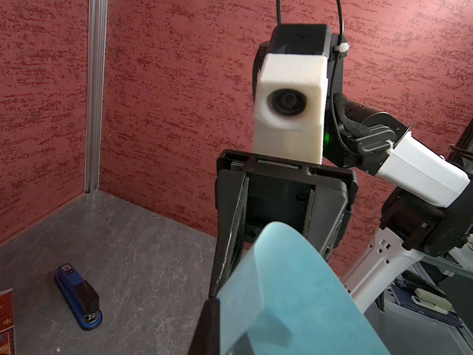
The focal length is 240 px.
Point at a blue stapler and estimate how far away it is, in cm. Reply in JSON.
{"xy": [80, 295], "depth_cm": 48.3}
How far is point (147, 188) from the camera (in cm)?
85.9
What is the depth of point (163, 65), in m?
0.708
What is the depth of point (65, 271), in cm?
53.1
